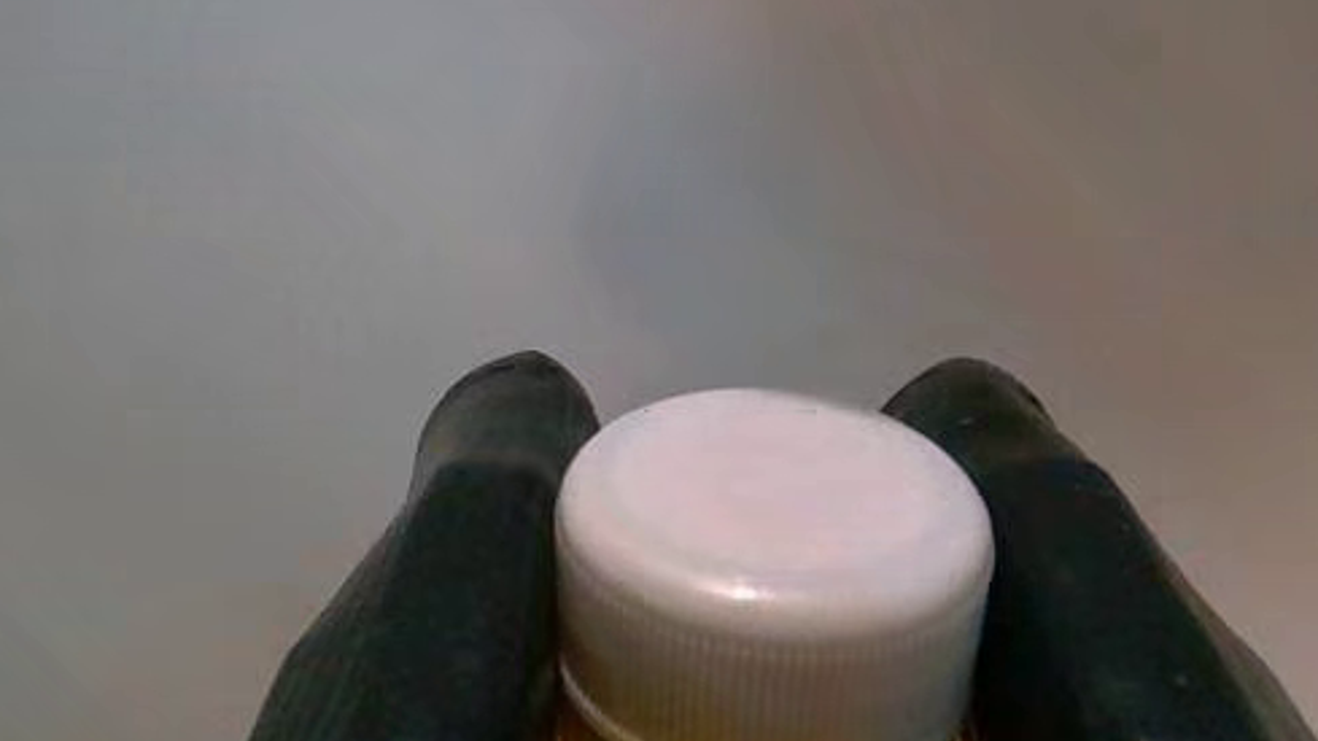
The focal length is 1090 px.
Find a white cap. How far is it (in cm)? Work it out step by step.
Pixel: (780, 553)
Opposite edges: (561, 621), (979, 621)
Apparent span = 979 - 561 = 418 px
Actual span ~ 2.4 cm
Depth = focal length * actual span / apparent span = 1090 * 2.4 / 418 = 6.3 cm
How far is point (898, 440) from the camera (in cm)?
7.4
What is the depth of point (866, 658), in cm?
6.0
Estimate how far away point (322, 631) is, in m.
0.06
